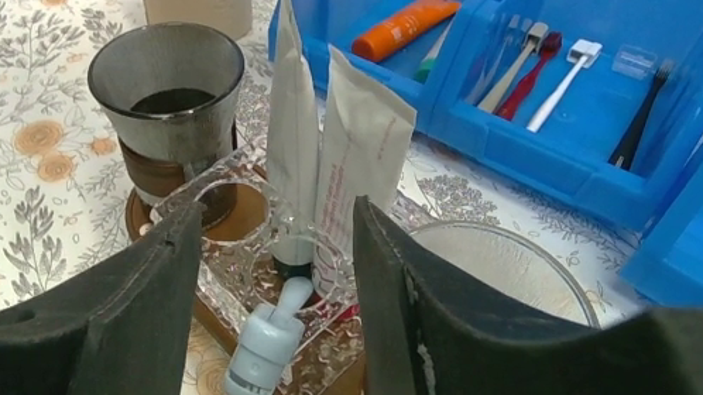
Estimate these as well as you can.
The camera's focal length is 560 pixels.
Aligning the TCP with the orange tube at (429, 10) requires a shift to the right.
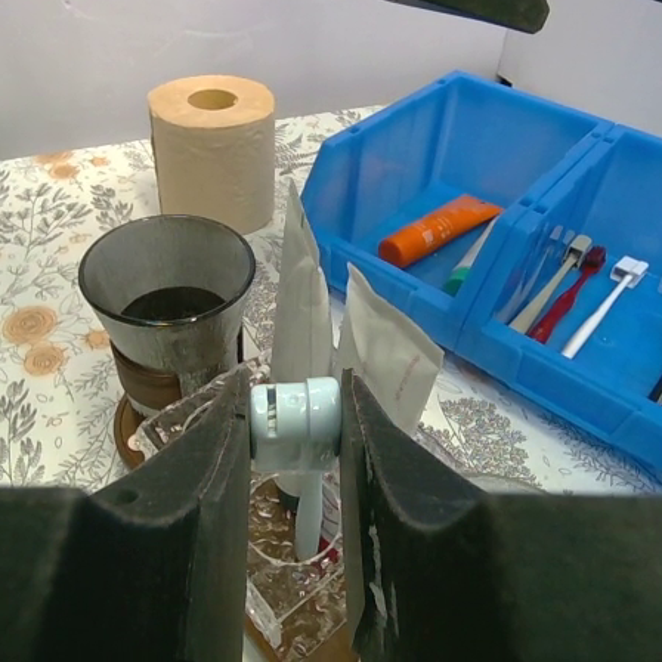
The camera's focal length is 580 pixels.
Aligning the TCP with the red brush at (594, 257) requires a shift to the right.
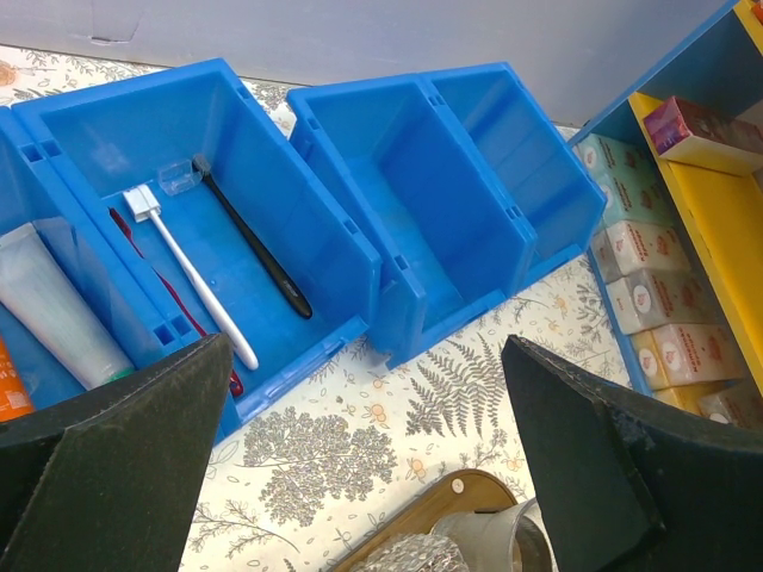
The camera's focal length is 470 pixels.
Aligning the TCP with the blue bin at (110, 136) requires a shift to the left.
